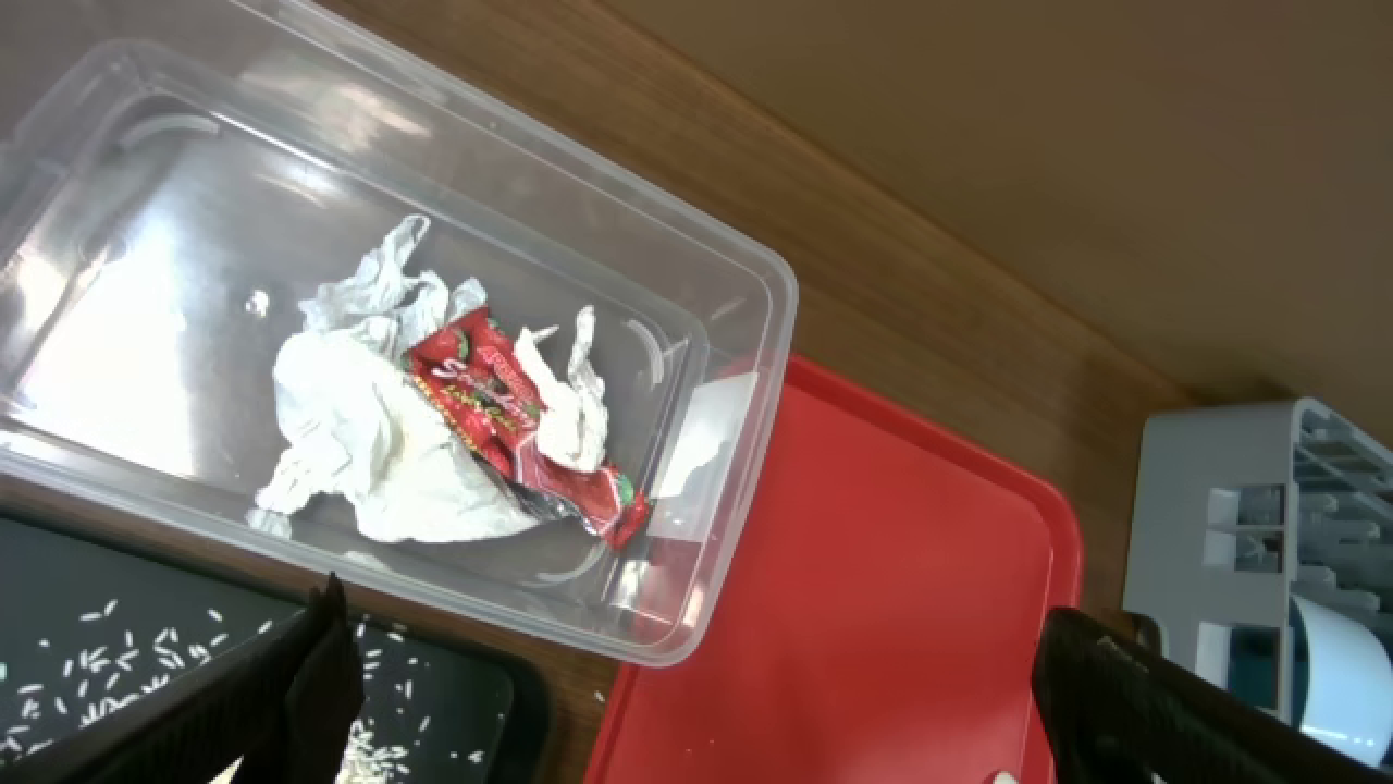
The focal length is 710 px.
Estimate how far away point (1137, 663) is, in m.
0.074
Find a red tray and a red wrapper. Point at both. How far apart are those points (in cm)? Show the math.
Red tray: pixel (854, 678), depth ~ 41.1 cm
Red wrapper: pixel (462, 366), depth ~ 33.3 cm
Gap across the image ~ 27.0 cm
Depth gap = 41.1 - 33.3 = 7.8 cm
Total distance = sqrt(gap across the image**2 + depth gap**2) = sqrt(27.0**2 + 7.8**2) = 28.1 cm
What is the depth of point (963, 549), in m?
0.461
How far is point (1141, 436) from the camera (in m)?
0.557
